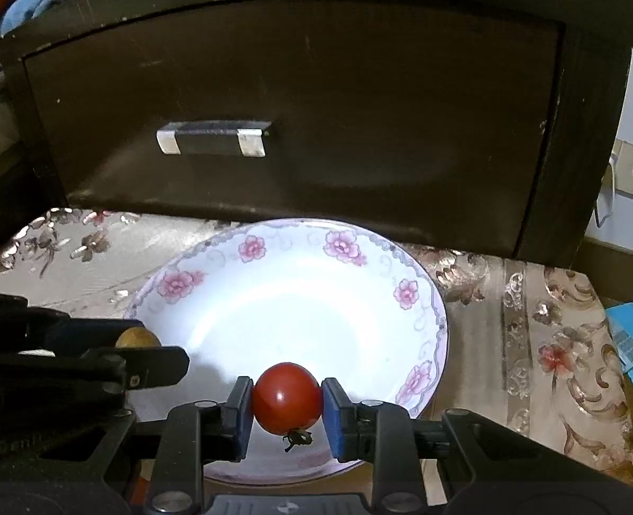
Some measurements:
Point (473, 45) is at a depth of 7.5 in.
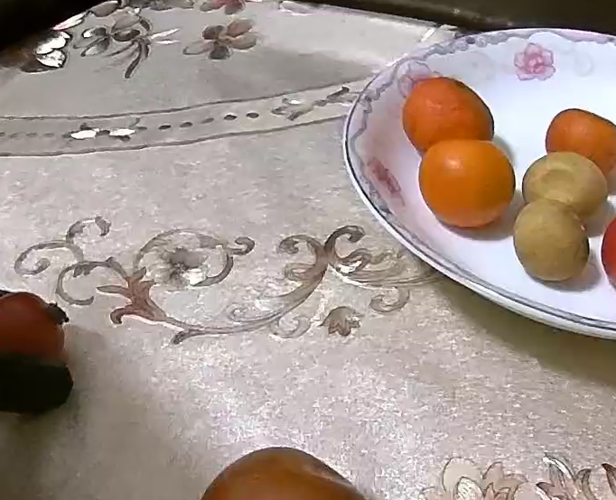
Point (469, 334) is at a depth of 8.0 in.
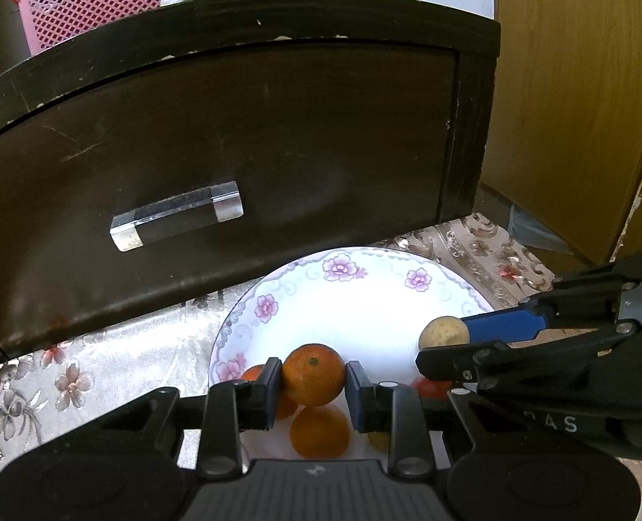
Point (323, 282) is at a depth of 9.6 in.
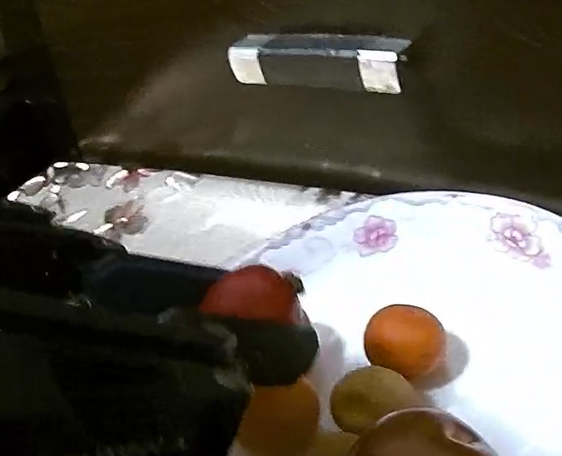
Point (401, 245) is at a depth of 10.7 in.
